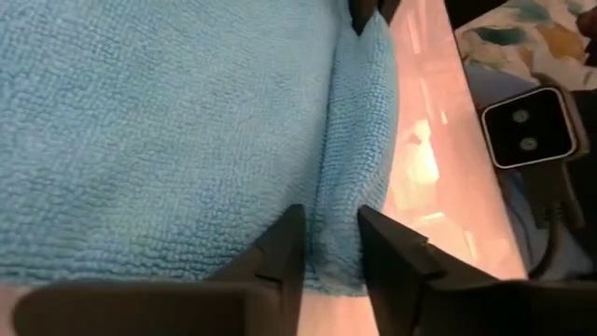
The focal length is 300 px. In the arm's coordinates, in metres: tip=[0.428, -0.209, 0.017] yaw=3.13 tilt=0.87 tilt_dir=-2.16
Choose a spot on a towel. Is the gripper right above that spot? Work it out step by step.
Towel: at (168, 131)
Where the gripper would land: (329, 224)
Error right in the image ≈ -0.056 m
Error up in the image ≈ 0.024 m
Image right, in the arm's axes = (cos(yaw), sin(yaw)) = (cos(3.13), sin(3.13)) = (-1.000, 0.012)
Image up, in the arm's axes = (-sin(yaw), cos(yaw)) = (-0.012, -1.000)
Move = error right × image right + error up × image up = -0.056 × (-1.000, 0.012) + 0.024 × (-0.012, -1.000) = (0.056, -0.025) m
Target = tip + move = (0.428, -0.209) + (0.056, -0.025) = (0.484, -0.234) m
Length of the move = √(0.056² + (-0.025)²) = 0.061 m
Lined up (within 0.02 m)? 0.061 ≥ 0.02, so no
